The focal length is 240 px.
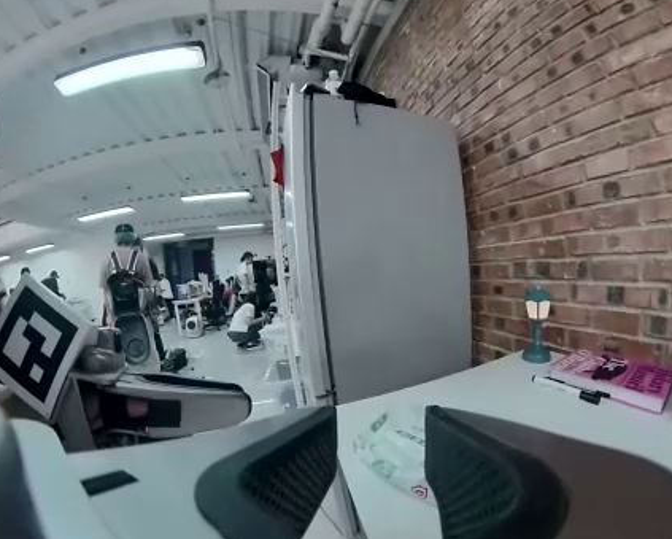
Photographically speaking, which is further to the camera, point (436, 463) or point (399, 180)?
point (399, 180)

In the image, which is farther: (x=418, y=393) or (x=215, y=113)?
(x=215, y=113)

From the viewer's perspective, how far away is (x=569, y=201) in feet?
1.37

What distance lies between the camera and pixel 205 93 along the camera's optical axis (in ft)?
7.21

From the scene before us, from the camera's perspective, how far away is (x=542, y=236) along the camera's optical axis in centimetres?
50.5

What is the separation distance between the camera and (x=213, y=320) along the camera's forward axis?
414.0cm

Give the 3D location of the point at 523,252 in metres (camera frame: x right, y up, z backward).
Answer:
(0.537, 0.061, -0.569)

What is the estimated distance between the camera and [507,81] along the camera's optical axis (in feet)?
1.76

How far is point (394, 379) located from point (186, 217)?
13.899 feet

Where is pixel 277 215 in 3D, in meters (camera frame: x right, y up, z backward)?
(-0.275, 0.251, -1.118)

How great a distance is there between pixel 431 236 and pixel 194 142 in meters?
3.52

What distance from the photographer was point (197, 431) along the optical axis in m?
0.14

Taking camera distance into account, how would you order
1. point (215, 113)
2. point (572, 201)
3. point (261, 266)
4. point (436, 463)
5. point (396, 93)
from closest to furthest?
point (436, 463)
point (572, 201)
point (396, 93)
point (215, 113)
point (261, 266)

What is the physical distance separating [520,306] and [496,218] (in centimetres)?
29.1

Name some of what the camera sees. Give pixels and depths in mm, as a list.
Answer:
- pack (393, 455): 230 mm

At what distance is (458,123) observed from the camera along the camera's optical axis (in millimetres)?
786

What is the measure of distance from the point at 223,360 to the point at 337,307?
294.6 cm

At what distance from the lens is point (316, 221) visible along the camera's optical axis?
1.993 feet
